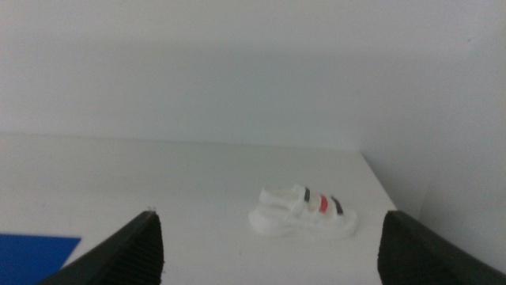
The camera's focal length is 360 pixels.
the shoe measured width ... 54 mm
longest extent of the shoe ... 125 mm
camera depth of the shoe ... 403 mm
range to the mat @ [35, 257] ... 362 mm
